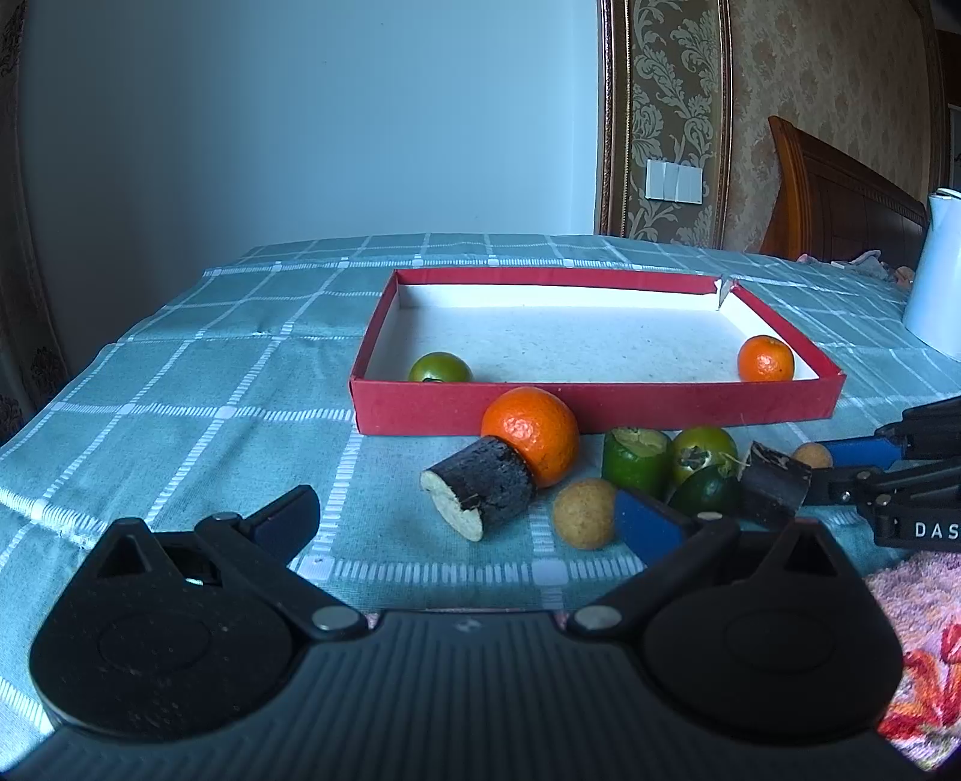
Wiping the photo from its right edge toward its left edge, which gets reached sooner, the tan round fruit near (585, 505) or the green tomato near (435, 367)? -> the tan round fruit
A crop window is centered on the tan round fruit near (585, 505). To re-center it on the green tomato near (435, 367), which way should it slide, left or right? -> left
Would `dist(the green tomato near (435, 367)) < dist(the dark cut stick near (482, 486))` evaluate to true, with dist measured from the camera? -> no
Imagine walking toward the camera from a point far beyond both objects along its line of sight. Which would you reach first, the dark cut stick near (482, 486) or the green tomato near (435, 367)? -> the green tomato
